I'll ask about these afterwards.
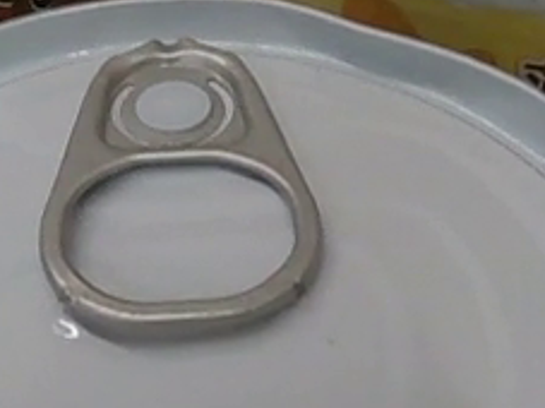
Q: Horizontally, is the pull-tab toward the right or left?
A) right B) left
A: B
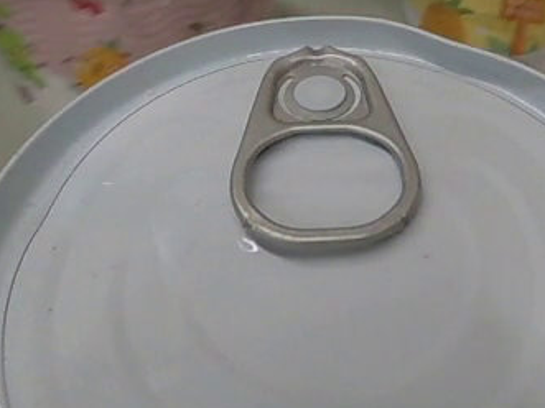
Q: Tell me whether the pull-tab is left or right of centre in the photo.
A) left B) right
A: B
